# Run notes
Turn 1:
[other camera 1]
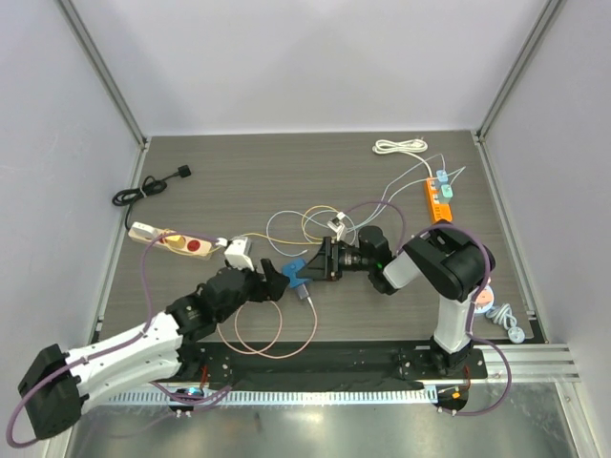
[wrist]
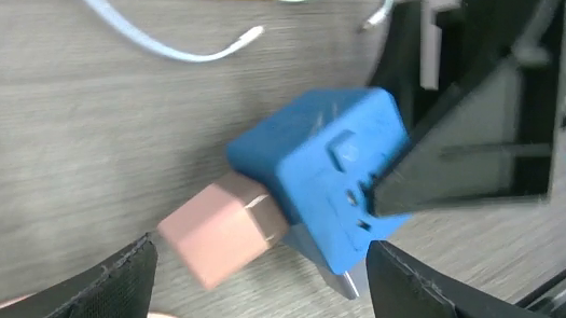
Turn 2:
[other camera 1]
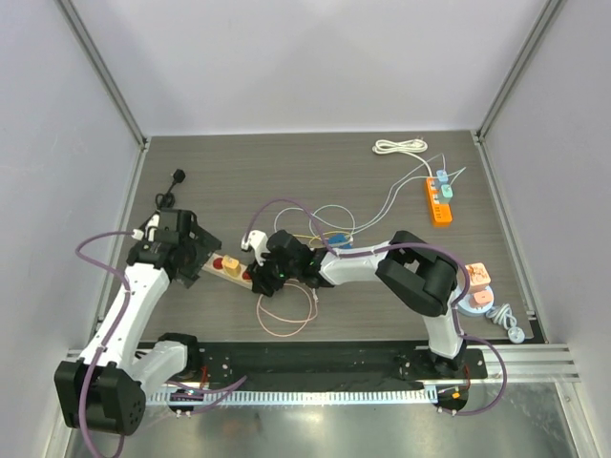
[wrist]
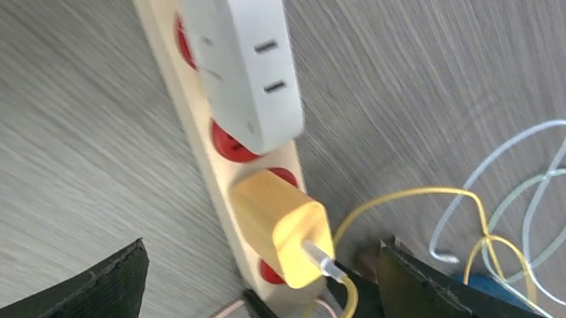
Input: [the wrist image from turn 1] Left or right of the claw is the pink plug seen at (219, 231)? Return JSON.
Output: {"value": "left"}
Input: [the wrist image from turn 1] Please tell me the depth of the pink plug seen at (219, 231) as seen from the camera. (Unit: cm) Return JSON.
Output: {"value_cm": 16.3}
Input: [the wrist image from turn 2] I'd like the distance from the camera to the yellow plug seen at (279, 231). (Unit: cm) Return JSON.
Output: {"value_cm": 17.8}
